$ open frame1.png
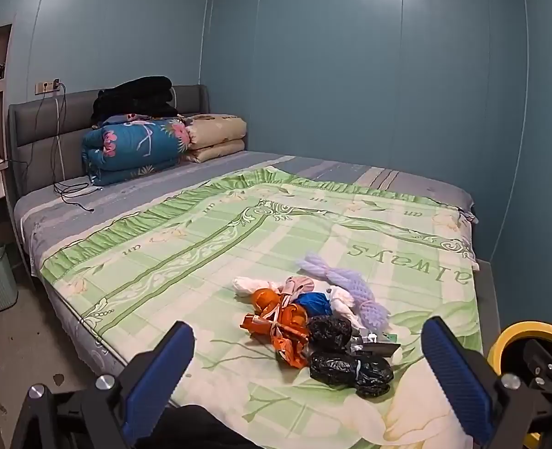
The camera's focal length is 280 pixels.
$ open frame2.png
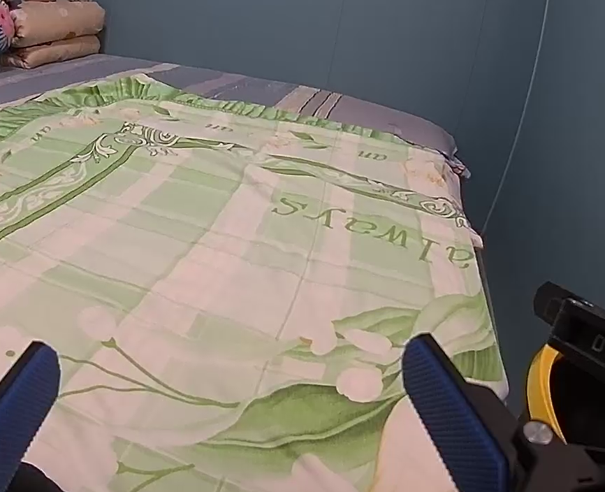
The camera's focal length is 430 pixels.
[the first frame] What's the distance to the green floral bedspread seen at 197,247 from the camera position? 76 centimeters
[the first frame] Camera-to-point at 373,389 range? 31 centimeters
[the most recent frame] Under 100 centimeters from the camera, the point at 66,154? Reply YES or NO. YES
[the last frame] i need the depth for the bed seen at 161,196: 65 centimeters
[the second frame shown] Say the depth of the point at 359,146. 99 centimeters
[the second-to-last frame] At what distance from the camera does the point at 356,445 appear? 25 centimeters
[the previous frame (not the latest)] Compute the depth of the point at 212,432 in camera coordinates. 25 centimeters
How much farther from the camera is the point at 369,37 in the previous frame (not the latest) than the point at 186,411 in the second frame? 124 centimeters
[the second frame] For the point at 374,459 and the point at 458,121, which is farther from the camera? the point at 458,121
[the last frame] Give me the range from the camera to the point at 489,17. 149 centimeters
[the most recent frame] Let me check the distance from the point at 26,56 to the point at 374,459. 188 centimeters
